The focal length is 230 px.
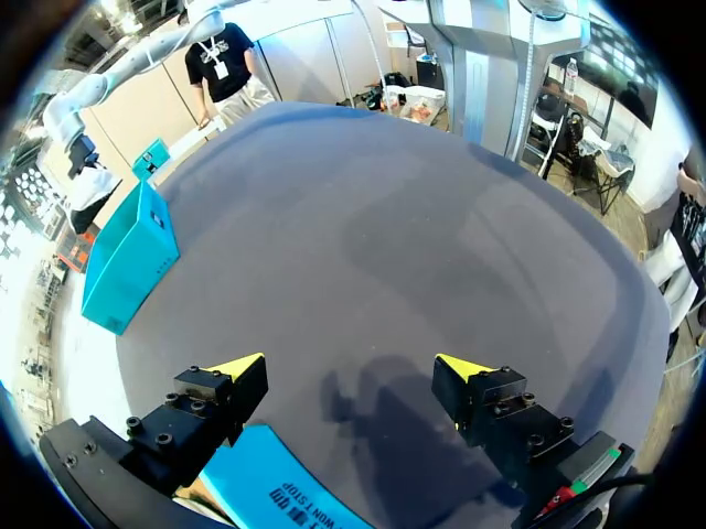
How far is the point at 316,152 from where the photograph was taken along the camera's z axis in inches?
19.62

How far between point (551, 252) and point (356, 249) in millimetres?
313

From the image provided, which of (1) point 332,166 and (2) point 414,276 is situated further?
(1) point 332,166

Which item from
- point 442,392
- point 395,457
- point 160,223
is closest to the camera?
point 442,392

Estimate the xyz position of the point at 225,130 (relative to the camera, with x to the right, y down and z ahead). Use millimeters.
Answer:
(-574, -635, 814)

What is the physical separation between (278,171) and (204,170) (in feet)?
1.23

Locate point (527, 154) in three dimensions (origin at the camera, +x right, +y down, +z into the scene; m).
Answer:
(1.515, -0.985, 1.392)

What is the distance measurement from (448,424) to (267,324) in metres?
0.26

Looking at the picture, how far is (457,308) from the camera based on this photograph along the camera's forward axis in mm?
265

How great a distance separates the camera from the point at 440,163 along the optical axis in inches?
15.69

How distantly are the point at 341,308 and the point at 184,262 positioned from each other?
0.37 metres

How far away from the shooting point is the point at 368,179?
0.41m

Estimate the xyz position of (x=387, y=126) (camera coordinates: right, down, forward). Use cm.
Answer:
(9.2, -36.2, 50.6)

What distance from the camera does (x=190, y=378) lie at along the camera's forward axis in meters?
0.06

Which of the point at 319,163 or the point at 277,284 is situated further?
the point at 319,163

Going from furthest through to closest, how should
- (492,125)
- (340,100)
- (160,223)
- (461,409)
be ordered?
(340,100) > (492,125) > (160,223) > (461,409)

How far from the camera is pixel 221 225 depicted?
0.44 metres

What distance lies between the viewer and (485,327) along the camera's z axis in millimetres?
244

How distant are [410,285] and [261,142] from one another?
2.063 ft

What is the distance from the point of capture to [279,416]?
0.24 meters

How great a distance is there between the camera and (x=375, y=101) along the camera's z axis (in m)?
2.08

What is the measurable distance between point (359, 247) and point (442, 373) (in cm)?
25.6

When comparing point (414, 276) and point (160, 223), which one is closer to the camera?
point (414, 276)
